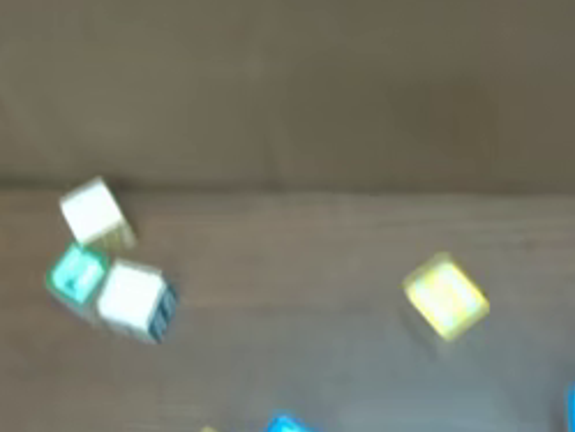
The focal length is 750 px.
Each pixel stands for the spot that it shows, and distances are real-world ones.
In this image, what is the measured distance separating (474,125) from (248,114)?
11.6 cm

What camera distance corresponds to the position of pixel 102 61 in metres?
0.366

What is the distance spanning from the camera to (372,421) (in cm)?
38.5

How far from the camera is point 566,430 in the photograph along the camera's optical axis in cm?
37.1

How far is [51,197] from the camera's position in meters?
0.478

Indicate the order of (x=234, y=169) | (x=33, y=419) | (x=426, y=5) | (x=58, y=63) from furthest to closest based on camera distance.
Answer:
(x=234, y=169) → (x=33, y=419) → (x=58, y=63) → (x=426, y=5)

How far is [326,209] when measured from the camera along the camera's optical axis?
446 mm

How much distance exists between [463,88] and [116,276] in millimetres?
206

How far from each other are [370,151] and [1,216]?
243 millimetres

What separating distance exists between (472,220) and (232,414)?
6.72 inches

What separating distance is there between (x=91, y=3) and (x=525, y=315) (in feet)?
0.873

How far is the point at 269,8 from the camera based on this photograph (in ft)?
1.062

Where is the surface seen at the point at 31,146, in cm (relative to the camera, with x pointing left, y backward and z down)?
(15.8, -44.9, -4.3)

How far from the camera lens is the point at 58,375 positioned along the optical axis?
1.374 feet

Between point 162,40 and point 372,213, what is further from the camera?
point 372,213

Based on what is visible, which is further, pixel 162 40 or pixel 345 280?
pixel 345 280

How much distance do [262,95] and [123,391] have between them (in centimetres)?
17.8

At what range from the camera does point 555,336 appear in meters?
0.393

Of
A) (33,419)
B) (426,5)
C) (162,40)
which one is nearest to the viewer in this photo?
(426,5)

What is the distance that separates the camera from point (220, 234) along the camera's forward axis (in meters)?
0.448

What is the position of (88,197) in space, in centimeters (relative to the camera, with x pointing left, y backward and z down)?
(11.9, -43.7, -1.1)

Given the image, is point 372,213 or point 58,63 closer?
point 58,63

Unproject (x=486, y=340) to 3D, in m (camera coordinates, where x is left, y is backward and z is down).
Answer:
(-0.101, -0.397, 0.064)
